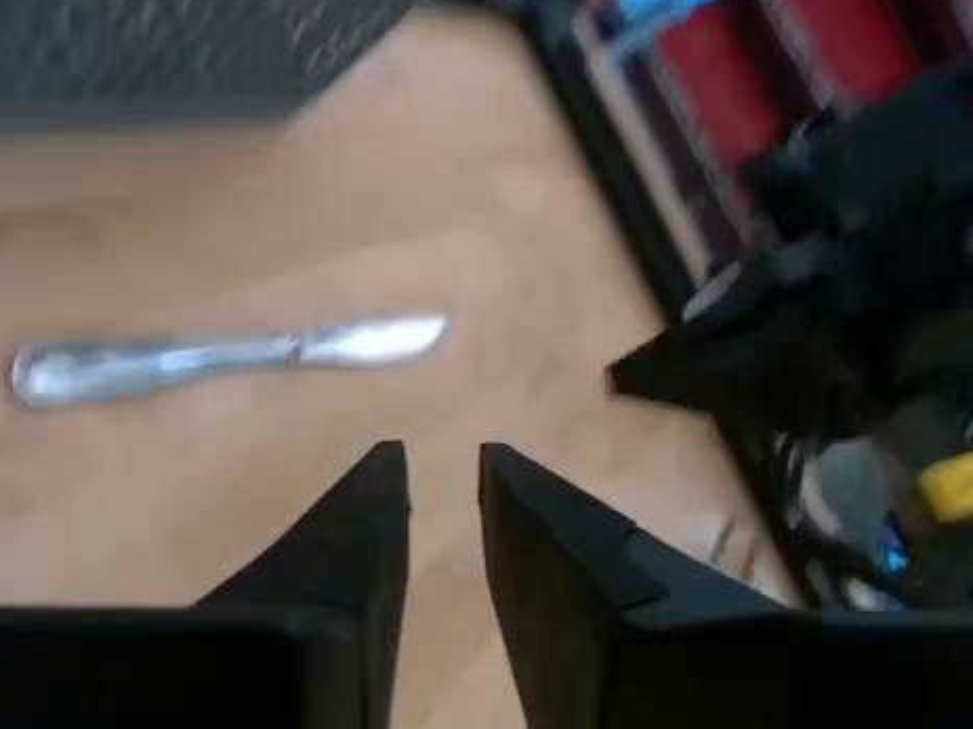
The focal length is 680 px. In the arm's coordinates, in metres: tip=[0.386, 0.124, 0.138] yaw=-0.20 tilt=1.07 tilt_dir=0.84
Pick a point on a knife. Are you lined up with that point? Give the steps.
Knife: at (228, 356)
Going straight down, the gripper lands at: (99, 599)
Gap right in the picture ~ 0.031 m
Gap up in the picture ~ 0.094 m
Picture right, in the arm's axes = (cos(yaw), sin(yaw)) = (cos(-0.20), sin(-0.20)) = (0.980, -0.199)
Picture up, in the arm's axes = (-sin(yaw), cos(yaw)) = (0.199, 0.980)
Move = gap right * picture right + gap up * picture up = 0.031 * (0.980, -0.199) + 0.094 * (0.199, 0.980) = (0.049, 0.086) m
New position = tip + move = (0.386, 0.124) + (0.049, 0.086) = (0.435, 0.210) m
Distance to move = sqrt(0.049**2 + 0.086**2) = 0.099 m
Lined up (within 0.02 m)? 0.099 >= 0.02, so no
